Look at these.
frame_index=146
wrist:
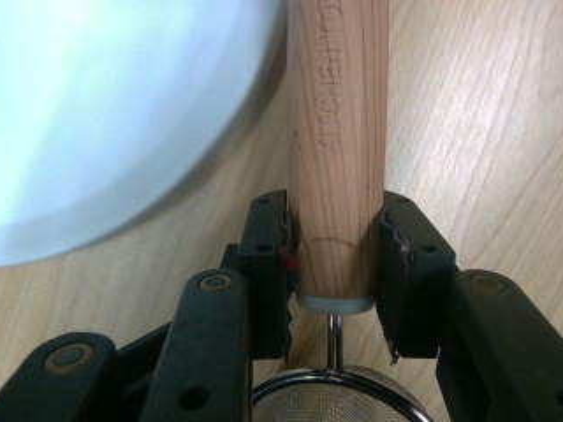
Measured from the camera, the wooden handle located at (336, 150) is 8.6 cm away.
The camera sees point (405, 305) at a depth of 7.6 cm.
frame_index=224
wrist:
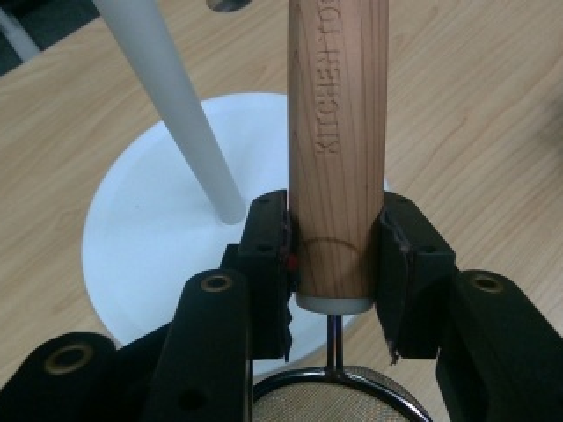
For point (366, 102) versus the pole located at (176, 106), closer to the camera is point (366, 102).
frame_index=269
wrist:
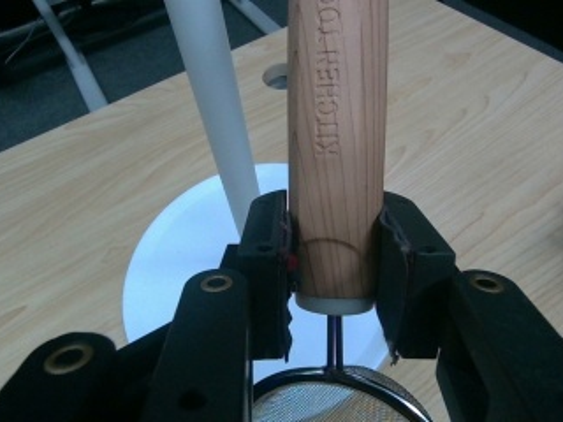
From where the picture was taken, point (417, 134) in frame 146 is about 12.1 cm away.
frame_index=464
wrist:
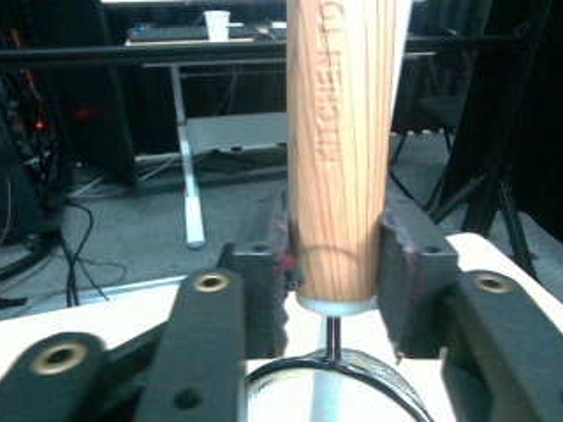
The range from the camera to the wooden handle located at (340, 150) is 8.8 cm.
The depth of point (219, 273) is 7.5 cm.
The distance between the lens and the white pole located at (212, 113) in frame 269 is 16.7 cm.
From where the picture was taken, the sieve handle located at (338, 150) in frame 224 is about 9.0 cm away.
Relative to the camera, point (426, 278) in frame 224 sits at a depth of 7.5 cm.
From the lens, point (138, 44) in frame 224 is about 13.9 cm away.
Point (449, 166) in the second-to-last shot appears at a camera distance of 33.9 cm.
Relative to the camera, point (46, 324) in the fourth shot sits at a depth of 46.4 cm.
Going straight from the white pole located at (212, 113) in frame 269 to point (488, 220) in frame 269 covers 24.6 cm.
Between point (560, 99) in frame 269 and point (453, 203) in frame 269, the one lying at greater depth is point (560, 99) in frame 269.
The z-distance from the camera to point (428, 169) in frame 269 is 34.0 cm.
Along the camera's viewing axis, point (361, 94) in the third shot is 8.9 cm out.
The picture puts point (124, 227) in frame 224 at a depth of 26.5 cm.
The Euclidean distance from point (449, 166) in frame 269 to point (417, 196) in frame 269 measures 4.7 cm.
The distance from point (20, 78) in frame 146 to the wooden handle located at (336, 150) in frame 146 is 10.1 cm.
